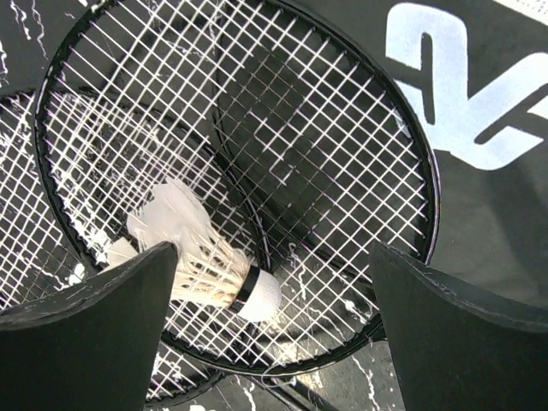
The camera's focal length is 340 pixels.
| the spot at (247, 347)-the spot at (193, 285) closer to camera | spot at (193, 285) |
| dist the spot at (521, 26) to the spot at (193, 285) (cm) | 21 |
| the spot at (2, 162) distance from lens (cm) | 23 |
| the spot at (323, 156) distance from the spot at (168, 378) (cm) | 19 |
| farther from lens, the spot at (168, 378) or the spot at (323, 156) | spot at (168, 378) |
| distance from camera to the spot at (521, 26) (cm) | 17 |
